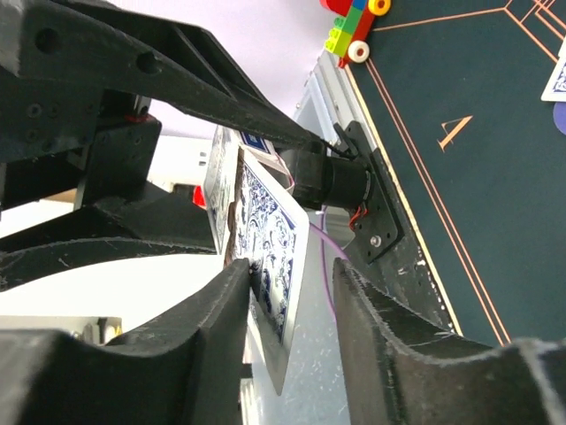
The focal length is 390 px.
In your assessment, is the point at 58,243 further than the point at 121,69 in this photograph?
Yes

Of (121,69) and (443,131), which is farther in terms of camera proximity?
(443,131)

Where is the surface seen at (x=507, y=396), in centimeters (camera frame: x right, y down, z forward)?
(1.9, 1.6, 3.1)

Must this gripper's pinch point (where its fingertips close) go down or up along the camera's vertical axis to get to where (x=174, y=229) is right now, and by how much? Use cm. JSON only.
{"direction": "up", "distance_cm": 1.9}

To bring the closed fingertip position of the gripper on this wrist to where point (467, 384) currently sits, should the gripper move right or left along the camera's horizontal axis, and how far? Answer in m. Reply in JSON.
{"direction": "right", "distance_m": 0.016}

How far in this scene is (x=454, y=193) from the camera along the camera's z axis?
372mm

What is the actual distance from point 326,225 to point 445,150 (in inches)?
8.84

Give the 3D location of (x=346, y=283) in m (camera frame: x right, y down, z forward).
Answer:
(0.018, 0.021, 0.110)

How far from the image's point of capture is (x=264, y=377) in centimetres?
71.8

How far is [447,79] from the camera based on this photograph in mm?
400

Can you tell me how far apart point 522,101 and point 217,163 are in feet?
0.893

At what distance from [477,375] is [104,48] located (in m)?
0.140

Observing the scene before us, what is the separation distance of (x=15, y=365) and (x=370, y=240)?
0.464m

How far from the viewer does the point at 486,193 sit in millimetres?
339

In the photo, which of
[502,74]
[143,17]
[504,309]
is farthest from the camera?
[502,74]

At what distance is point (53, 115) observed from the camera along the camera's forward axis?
149 millimetres

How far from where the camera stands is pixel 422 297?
1.293 feet

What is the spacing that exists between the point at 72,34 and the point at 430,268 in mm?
364

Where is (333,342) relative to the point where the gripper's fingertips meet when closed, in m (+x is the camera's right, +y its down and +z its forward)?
(0.068, 0.150, 0.376)

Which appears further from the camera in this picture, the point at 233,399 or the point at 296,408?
the point at 296,408

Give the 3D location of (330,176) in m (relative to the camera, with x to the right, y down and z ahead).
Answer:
(0.057, -0.043, 0.462)

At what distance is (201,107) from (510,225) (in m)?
0.279

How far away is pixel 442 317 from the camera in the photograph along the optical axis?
1.203ft

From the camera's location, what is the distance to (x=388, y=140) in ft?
1.568

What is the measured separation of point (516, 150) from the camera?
317 mm

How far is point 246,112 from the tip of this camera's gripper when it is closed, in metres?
0.075

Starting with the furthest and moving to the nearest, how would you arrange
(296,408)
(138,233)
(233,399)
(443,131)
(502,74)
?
1. (296,408)
2. (443,131)
3. (502,74)
4. (138,233)
5. (233,399)
